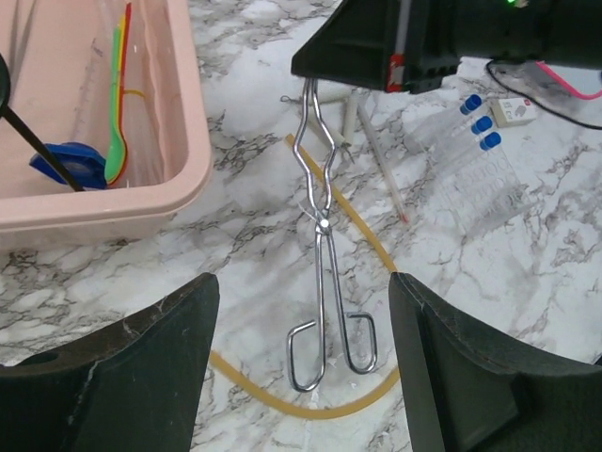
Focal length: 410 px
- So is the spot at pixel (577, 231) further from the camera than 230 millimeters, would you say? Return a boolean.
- True
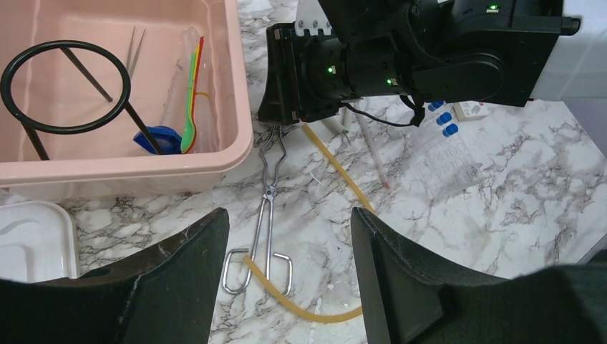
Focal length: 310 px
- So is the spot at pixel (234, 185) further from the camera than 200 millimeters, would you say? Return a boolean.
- True
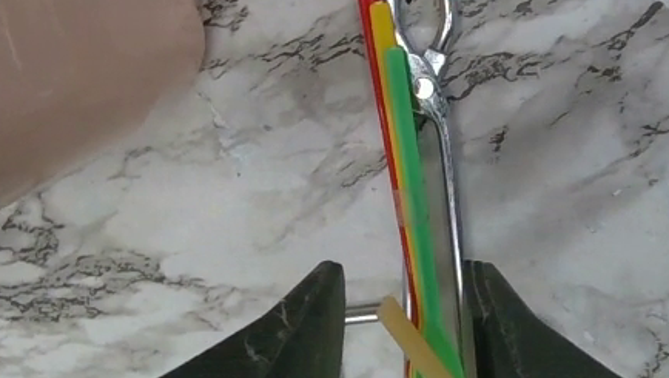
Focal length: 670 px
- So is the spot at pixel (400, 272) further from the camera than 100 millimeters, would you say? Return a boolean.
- True
